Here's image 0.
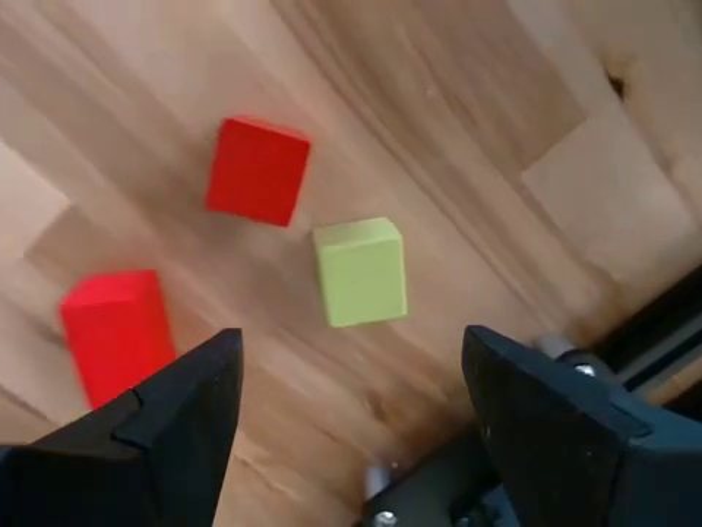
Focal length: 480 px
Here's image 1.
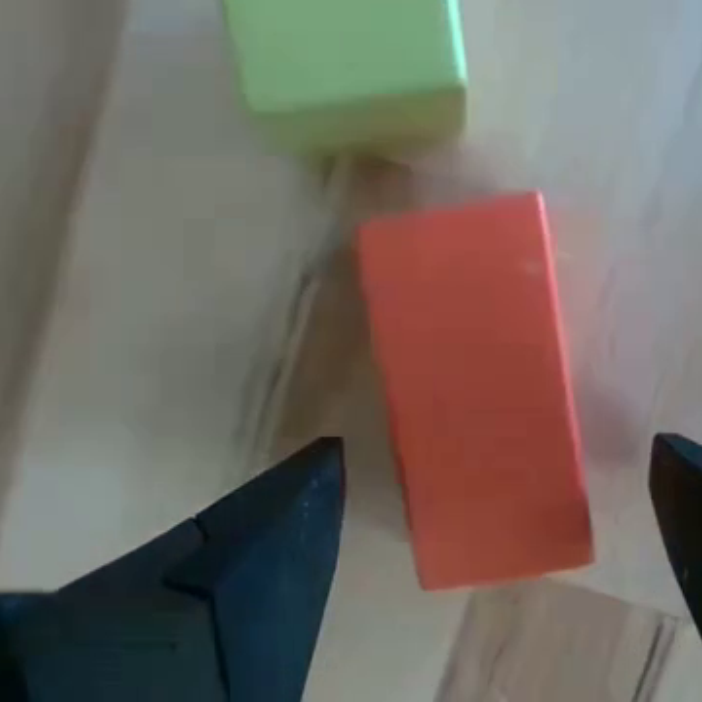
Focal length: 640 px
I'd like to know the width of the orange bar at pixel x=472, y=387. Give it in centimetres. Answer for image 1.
2.8

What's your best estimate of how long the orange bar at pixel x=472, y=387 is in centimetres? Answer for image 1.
5.9

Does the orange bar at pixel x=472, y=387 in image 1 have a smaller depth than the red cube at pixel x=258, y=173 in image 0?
yes

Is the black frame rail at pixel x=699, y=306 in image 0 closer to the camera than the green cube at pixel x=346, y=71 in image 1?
no

